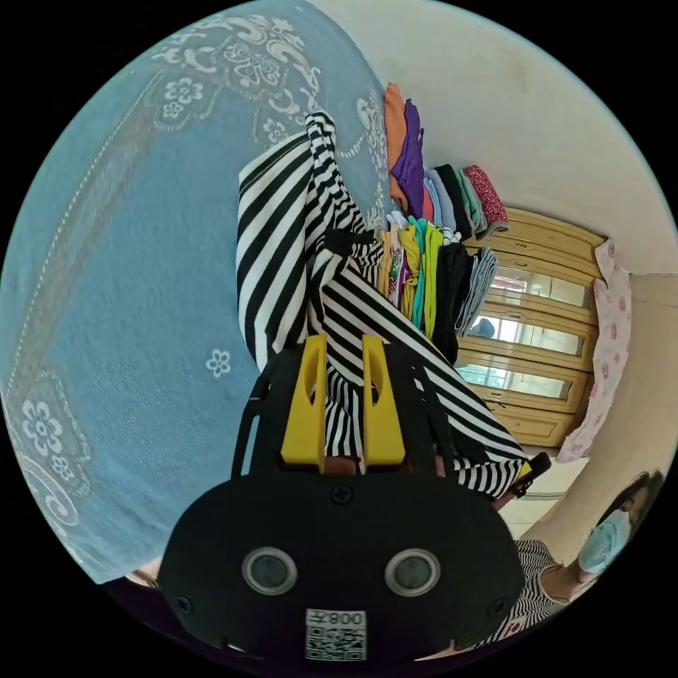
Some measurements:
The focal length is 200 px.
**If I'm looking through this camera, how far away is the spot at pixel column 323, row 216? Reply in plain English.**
The camera is separated from the spot at pixel column 323, row 216 by 31.0 cm.

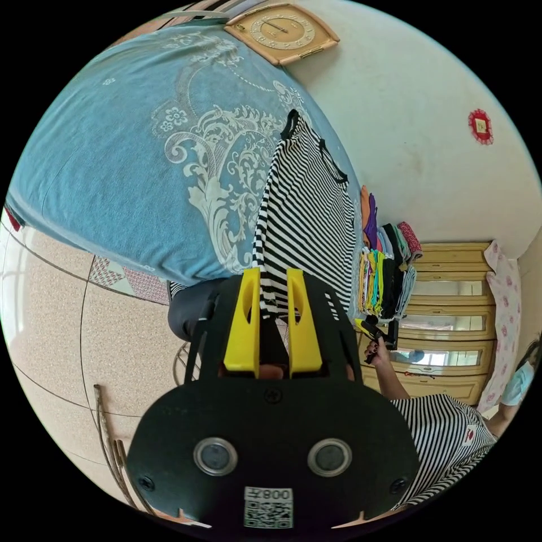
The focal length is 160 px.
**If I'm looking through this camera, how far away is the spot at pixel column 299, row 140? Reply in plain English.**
The camera is separated from the spot at pixel column 299, row 140 by 53.1 cm.

